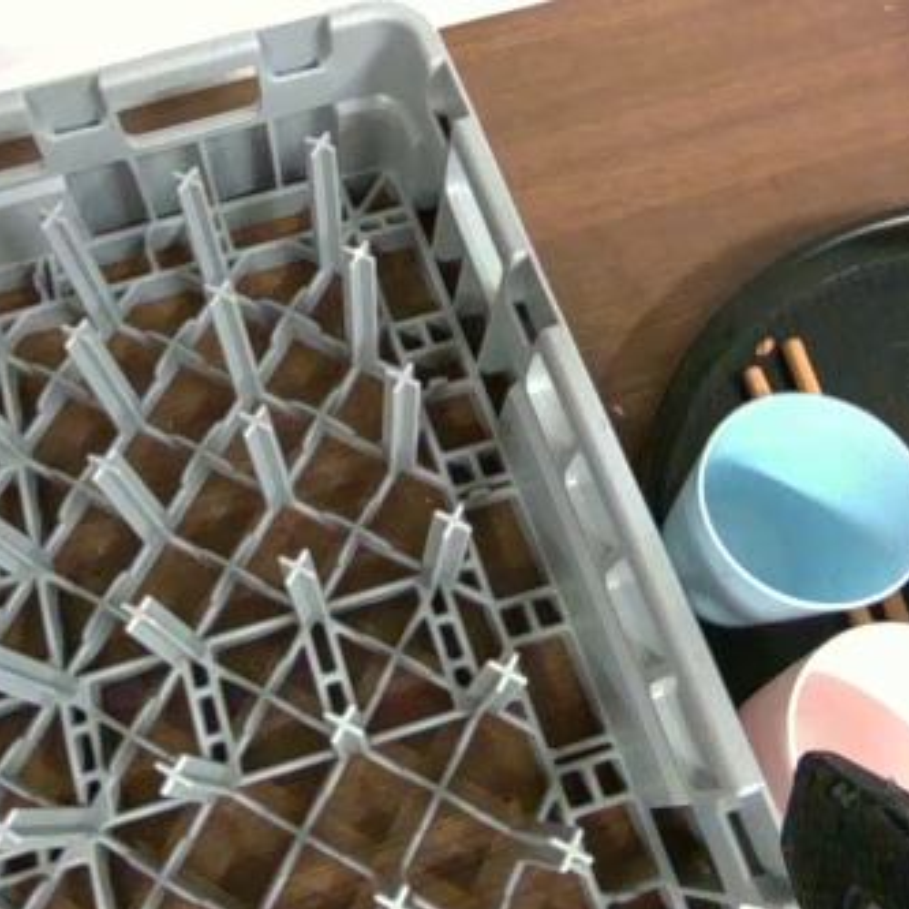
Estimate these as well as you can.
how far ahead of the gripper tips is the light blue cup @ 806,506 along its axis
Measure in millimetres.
233
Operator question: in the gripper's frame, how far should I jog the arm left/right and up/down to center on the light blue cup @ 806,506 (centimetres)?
right: 17.1 and down: 8.2
